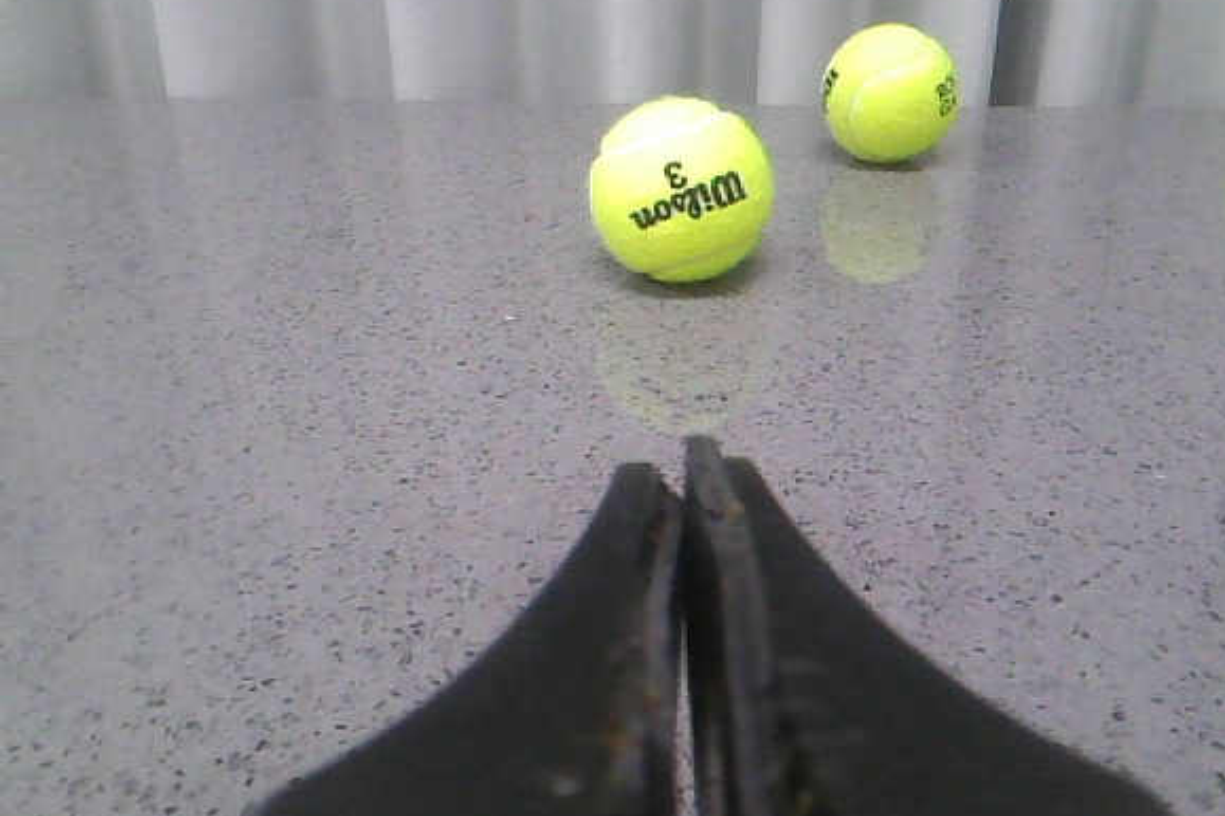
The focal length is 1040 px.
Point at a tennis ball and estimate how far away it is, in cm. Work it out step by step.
Location: (678, 189)
Opposite edges: (681, 96), (681, 282)
Span in pixels = 282 - 96 = 186 px
True span ≈ 6.5 cm
Distance from the camera = focal length * true span / span in pixels = 1040 * 6.5 / 186 = 36.3 cm
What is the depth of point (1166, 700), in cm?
20.2
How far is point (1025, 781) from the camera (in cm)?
6.0
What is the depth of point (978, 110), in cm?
61.5
